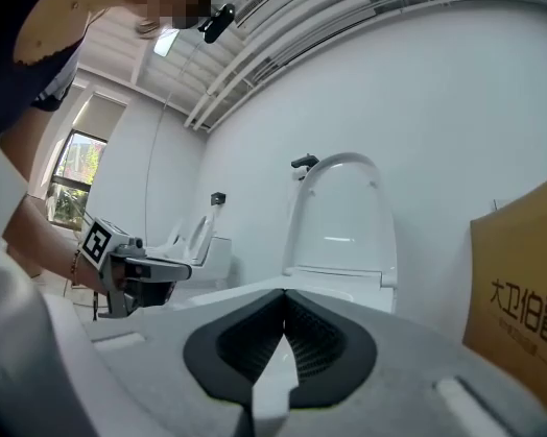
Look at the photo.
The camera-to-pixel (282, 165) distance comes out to 3.8 ft.
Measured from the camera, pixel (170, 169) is 7.3 ft away.
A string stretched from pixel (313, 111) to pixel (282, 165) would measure 1.6 ft.
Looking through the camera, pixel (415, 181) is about 1.8 ft away.
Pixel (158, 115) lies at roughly 6.6 ft from the camera.
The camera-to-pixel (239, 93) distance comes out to 6.6 ft.
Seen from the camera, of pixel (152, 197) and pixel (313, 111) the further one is pixel (152, 197).
